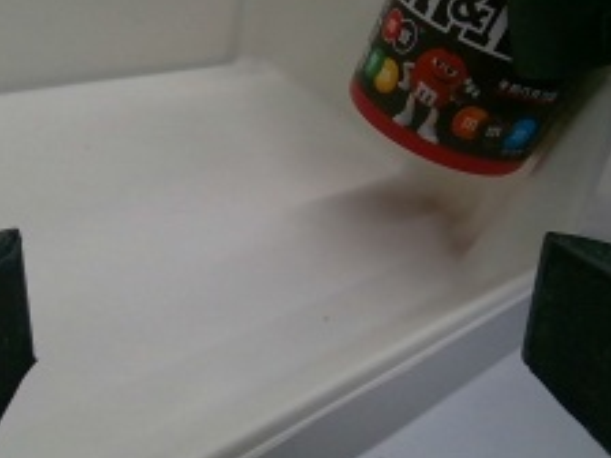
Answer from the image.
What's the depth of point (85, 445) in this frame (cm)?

13.8

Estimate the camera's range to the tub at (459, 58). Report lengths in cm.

17.7

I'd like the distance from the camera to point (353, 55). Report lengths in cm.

27.9

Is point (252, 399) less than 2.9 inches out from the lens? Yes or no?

no

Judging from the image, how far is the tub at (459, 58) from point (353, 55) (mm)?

109

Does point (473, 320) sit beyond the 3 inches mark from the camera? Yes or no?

yes

